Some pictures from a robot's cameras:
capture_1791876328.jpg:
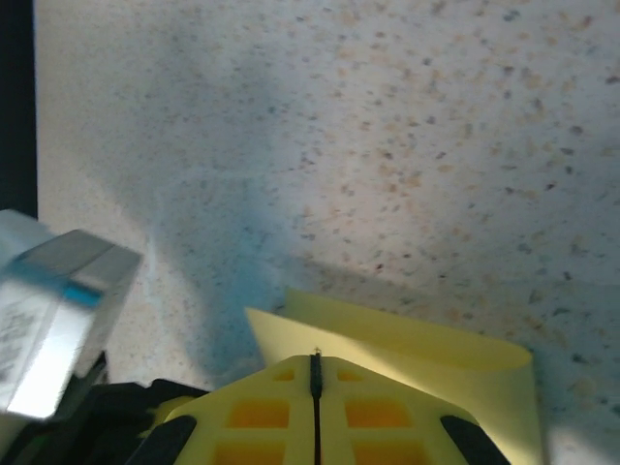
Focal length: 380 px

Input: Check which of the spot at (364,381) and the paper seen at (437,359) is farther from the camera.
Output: the paper seen at (437,359)
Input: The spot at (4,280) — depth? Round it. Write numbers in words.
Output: four inches
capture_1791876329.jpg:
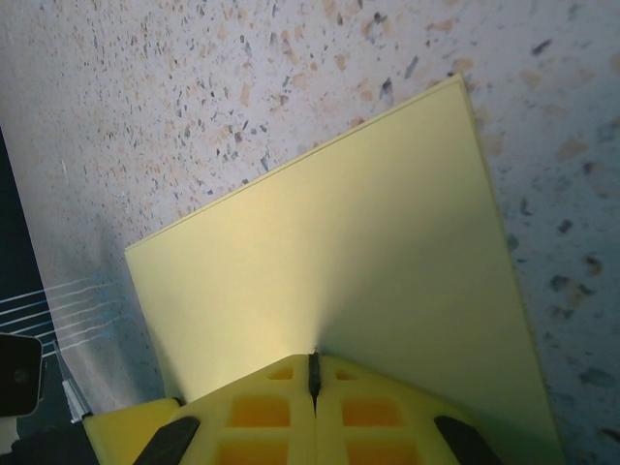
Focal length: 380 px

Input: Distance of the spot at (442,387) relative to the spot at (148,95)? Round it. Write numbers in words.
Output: five inches
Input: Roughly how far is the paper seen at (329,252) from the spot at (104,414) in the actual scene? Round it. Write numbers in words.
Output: six inches
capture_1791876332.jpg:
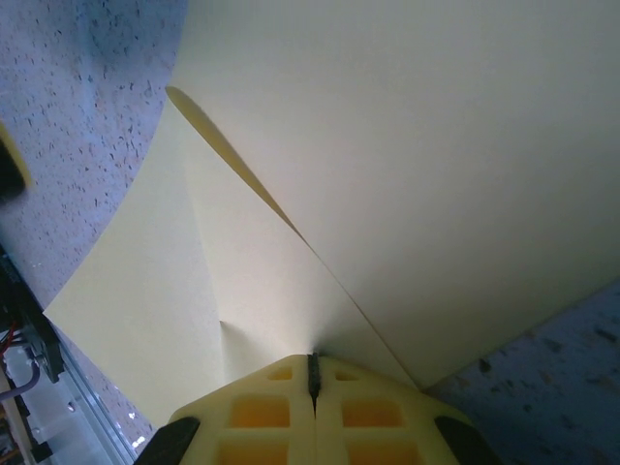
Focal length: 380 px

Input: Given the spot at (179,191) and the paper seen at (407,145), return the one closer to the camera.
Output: the paper seen at (407,145)
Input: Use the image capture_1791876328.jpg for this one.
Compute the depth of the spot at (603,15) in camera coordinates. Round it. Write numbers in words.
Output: three inches
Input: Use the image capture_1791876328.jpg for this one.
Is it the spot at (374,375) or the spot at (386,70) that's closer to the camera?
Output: the spot at (374,375)
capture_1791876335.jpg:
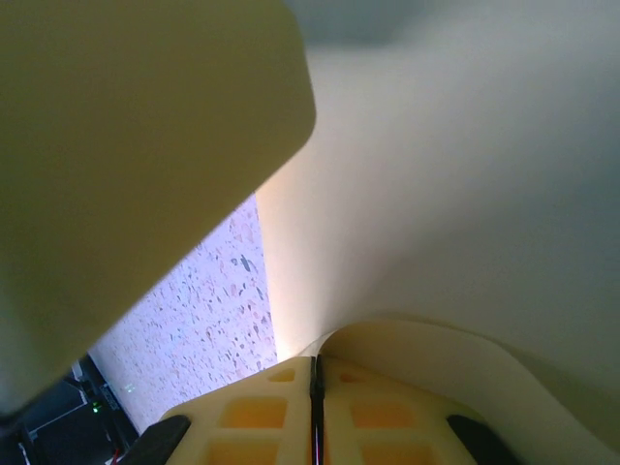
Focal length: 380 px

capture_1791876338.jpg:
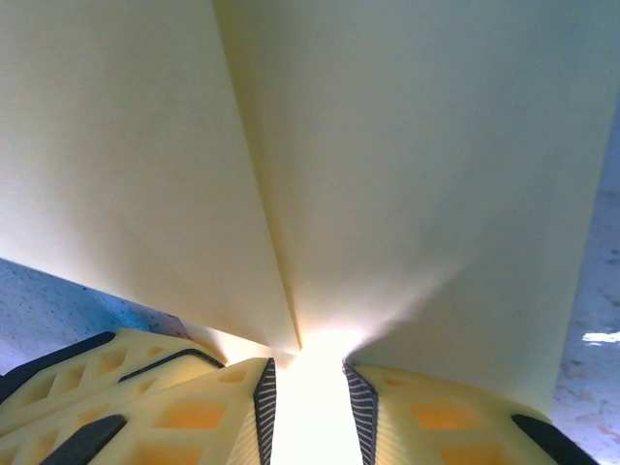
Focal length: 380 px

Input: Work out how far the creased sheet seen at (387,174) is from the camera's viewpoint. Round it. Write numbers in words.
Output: two inches
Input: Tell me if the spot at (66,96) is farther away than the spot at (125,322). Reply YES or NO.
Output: NO
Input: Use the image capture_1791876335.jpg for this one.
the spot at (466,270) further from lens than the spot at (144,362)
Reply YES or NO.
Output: NO
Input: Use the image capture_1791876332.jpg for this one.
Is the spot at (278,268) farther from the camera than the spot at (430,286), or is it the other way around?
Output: the spot at (278,268)
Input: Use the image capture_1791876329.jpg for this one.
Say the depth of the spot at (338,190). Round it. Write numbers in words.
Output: three inches
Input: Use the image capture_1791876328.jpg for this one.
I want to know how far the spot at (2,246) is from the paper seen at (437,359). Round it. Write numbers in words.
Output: five inches
